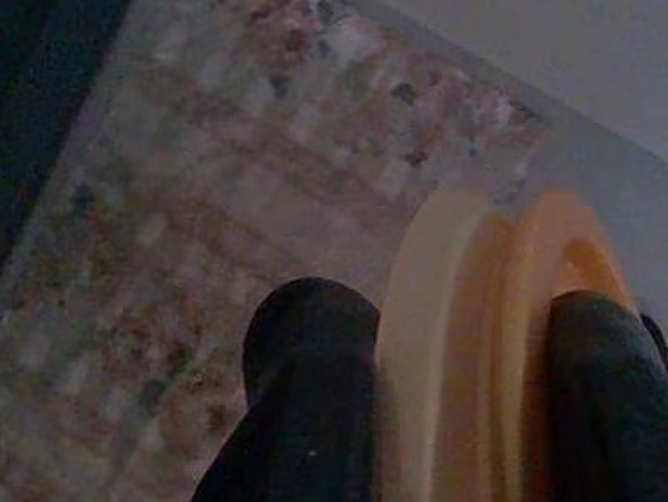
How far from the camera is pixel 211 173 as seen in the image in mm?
717

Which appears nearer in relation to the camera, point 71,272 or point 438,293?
point 438,293

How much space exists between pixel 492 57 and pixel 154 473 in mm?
538

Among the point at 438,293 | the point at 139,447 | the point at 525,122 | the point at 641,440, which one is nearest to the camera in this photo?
the point at 641,440

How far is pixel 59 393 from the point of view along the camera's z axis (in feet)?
2.509

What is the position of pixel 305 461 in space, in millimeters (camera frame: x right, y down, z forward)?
(-3, 19, 64)

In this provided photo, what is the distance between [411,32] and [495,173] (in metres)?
0.155

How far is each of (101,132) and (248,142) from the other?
15.7 cm

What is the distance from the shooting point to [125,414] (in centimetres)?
74.9

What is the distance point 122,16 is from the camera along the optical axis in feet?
2.399

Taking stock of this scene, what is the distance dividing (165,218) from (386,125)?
245 mm

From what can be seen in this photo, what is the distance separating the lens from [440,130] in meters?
0.658

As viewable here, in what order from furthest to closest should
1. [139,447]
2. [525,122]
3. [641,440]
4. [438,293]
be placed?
1. [139,447]
2. [525,122]
3. [438,293]
4. [641,440]

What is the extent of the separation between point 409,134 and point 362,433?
2.018ft

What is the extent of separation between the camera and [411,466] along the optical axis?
0.069 metres

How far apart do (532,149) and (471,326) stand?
1.941 feet

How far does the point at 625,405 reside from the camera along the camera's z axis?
0.213 feet

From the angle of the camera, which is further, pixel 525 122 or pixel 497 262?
pixel 525 122

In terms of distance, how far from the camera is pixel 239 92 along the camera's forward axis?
27.81 inches

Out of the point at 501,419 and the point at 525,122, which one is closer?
the point at 501,419

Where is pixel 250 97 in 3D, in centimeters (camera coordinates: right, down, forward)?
(-8.1, -15.0, 70.4)

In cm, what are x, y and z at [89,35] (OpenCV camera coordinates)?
(-24.0, -21.2, 72.6)

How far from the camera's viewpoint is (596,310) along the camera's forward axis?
0.271 feet
